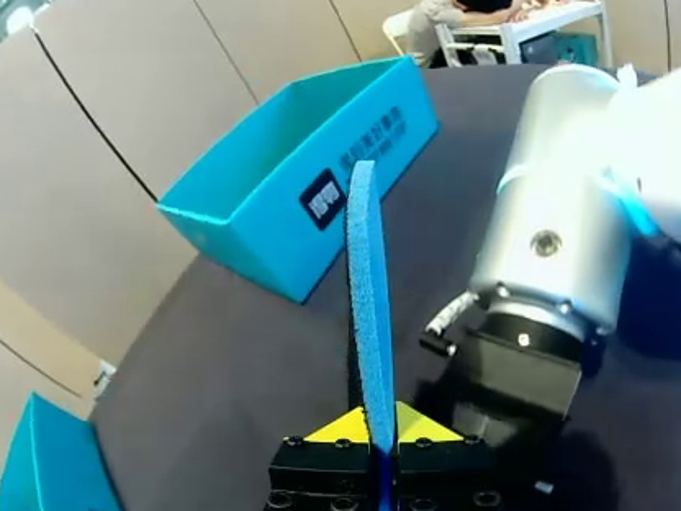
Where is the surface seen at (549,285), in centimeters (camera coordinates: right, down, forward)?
(10.0, 1.4, 14.4)

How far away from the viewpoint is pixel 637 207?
0.432 feet

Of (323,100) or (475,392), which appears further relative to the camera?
(323,100)

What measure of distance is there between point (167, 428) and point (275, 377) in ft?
0.622

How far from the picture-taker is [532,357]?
13.9cm

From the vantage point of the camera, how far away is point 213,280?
1.778ft

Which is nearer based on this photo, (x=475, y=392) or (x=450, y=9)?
(x=475, y=392)

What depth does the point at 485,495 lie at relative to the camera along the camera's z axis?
61mm

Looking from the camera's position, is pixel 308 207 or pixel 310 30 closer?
pixel 308 207

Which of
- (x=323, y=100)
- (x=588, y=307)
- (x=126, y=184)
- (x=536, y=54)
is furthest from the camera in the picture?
(x=126, y=184)

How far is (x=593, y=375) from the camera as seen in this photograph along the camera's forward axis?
203 mm

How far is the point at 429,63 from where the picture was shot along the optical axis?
1.647 m

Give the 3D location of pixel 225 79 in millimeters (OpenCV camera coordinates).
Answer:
(-648, -946, 1632)

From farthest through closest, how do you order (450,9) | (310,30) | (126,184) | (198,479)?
(310,30), (126,184), (450,9), (198,479)

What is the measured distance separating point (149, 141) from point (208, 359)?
56.21 inches

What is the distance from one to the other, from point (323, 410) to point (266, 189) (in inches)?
8.72

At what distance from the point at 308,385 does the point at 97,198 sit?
1.529m

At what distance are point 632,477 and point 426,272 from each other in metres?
0.278

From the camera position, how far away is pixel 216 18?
4.821ft

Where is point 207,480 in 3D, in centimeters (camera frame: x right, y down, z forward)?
(-15.5, 24.1, 30.1)

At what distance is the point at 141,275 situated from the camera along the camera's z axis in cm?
154.3

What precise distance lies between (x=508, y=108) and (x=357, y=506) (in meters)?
0.595

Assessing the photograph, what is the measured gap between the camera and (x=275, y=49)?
1.757 m
